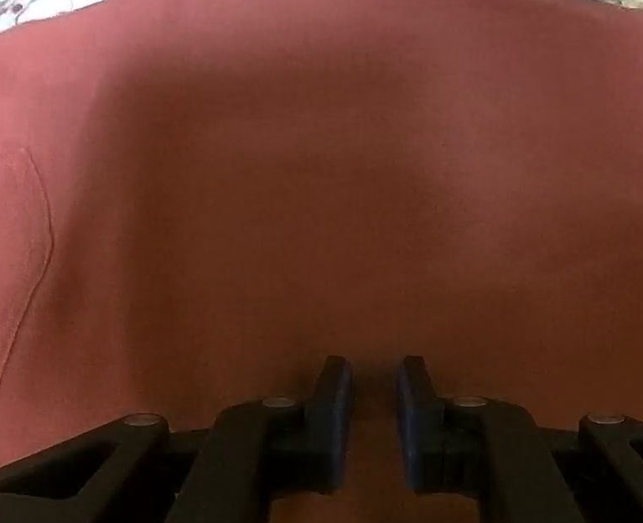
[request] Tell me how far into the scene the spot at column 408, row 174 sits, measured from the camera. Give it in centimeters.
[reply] 16.6 centimeters
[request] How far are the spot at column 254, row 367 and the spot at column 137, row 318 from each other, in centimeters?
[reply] 3.5 centimeters
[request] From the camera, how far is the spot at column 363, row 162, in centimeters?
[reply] 16.9 centimeters
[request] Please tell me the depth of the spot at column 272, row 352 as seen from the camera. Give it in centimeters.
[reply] 15.0 centimeters
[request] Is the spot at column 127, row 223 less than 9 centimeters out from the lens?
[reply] Nope
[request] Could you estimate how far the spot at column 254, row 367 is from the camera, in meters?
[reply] 0.149 meters
